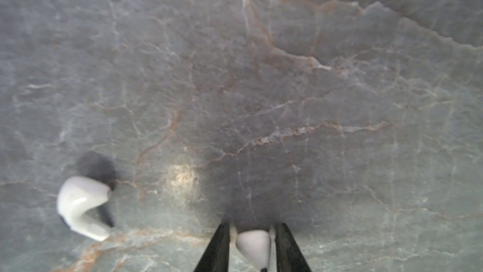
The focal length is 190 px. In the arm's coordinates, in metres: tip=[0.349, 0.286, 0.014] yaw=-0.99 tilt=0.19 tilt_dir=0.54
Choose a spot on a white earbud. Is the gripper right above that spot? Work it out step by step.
White earbud: pixel (252, 245)
Where the gripper would land: (250, 234)
Gap right in the image: about 0.001 m
Gap up in the image: about -0.003 m
Image right, in the arm's axes = (cos(yaw), sin(yaw)) = (cos(-0.99), sin(-0.99)) = (0.549, -0.836)
Image up, in the arm's axes = (-sin(yaw), cos(yaw)) = (0.836, 0.549)
Move = gap right * image right + gap up * image up = 0.001 * (0.549, -0.836) + (-0.003) * (0.836, 0.549) = (-0.002, -0.002) m
Goal = tip + move = (0.349, 0.286) + (-0.002, -0.002) = (0.347, 0.284) m
Distance to move = sqrt((-0.002)^2 + (-0.002)^2) = 0.003 m
Lined up (within 0.02 m)? 0.003 < 0.02, so yes
